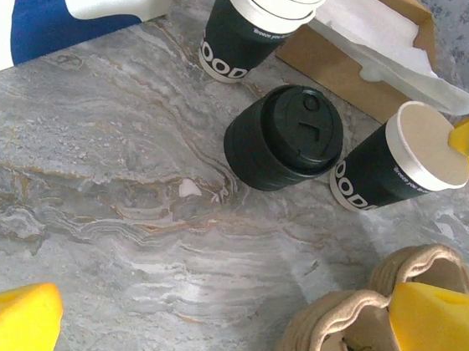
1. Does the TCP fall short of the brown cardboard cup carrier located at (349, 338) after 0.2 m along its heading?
no
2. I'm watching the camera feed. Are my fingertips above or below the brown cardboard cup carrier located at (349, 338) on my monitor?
above
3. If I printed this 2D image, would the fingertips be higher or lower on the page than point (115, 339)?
higher
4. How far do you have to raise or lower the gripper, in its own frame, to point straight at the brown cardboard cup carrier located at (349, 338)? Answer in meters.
0.174 m down
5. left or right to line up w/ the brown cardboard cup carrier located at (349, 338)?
right
